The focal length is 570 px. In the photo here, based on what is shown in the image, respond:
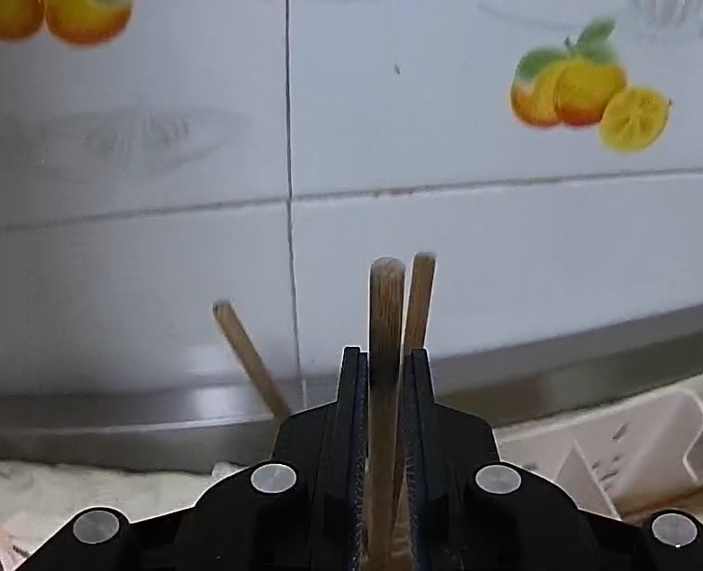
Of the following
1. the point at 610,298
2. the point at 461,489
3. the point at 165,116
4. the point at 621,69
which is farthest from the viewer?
the point at 610,298

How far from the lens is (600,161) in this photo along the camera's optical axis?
0.887 ft

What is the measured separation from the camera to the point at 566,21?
0.22 m

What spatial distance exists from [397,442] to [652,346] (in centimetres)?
28.7

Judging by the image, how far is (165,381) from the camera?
0.30 meters

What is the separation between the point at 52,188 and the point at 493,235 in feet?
0.70

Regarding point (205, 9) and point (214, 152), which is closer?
point (205, 9)

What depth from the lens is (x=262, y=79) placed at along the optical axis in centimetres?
21.4

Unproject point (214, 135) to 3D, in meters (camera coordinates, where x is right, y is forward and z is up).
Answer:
(-0.057, 0.225, 0.060)

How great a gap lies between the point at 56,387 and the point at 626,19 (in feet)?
1.15

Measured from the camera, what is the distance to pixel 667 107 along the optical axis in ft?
0.85

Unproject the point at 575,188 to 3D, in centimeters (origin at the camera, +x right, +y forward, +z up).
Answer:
(11.6, 27.8, 4.9)

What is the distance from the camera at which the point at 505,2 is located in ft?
0.69

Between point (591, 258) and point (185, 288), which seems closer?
point (185, 288)

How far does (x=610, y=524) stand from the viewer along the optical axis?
0.07 m

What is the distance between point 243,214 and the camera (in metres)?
0.25

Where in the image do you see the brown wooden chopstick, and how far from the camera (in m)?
[384,356], 0.125 m

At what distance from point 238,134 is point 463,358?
18.4 centimetres
